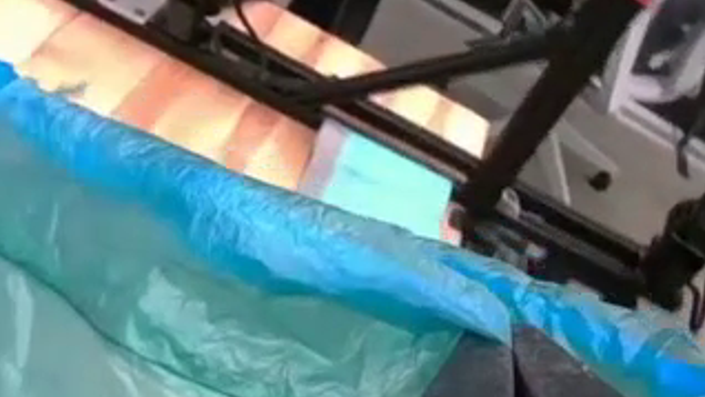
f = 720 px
depth from camera for the point at <202, 69>
(A) 78.6 centimetres (B) 9.9 centimetres (C) 39.4 centimetres (D) 19.7 centimetres
A

Measure how far the point at <123, 105> and the point at <559, 353> are from each other.
(A) 8.9 centimetres (B) 68.1 centimetres (C) 34.5 centimetres (D) 17.5 centimetres
B

Tell me if the point at <670, 32> is beyond 300 centimetres from the camera.
(A) No (B) Yes
A

Is the point at <697, 147> less than 200 centimetres out from the lens?
(A) No (B) Yes
A

Is distance camera to the point at <364, 196> smaller than 29 centimetres?
(A) Yes (B) No
B

Estimate the camera's range to the point at <559, 353>.
(A) 9.1 centimetres (B) 38.9 centimetres (C) 18.8 centimetres (D) 80.2 centimetres
A

Tell me the distance from the viewpoint to the point at <167, 52>.
(A) 138.5 centimetres (B) 244.5 centimetres (C) 78.4 centimetres (D) 431.7 centimetres
C

